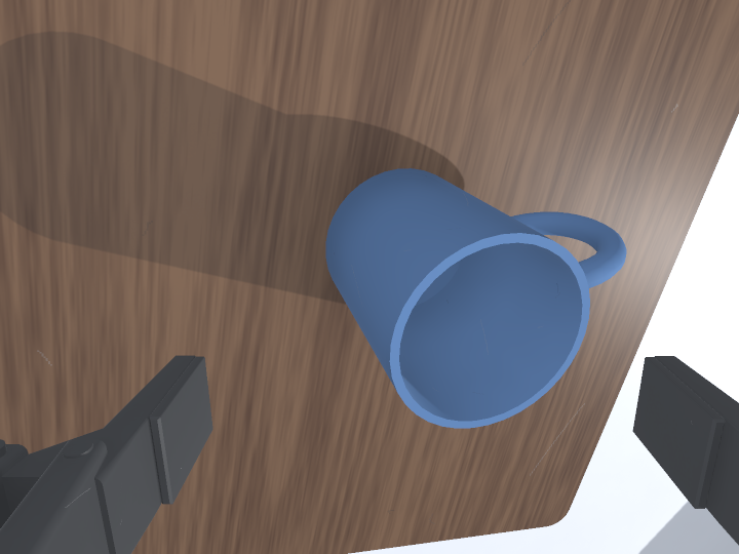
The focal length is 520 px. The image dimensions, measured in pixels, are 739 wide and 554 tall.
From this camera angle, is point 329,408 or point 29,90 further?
point 329,408

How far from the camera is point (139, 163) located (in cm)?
19.1

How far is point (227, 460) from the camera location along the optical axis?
25.7cm

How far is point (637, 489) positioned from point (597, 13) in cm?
32.6

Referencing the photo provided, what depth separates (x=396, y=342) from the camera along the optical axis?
0.496ft

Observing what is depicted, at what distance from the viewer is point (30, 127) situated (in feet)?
0.578

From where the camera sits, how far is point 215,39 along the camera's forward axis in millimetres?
182

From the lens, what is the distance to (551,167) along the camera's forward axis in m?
0.244

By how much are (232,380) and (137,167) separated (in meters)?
0.103

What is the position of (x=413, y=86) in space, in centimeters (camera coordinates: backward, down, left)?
(-20.9, -7.7, -1.8)

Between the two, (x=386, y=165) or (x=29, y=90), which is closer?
(x=29, y=90)

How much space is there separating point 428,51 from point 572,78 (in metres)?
0.070

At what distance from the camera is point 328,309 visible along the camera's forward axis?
0.786 feet

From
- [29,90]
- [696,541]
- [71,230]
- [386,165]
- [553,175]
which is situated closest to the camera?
[29,90]

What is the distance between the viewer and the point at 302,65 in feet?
0.636

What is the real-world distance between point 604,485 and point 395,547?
15.5cm

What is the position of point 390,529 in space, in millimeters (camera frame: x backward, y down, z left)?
(-314, 154, -13)
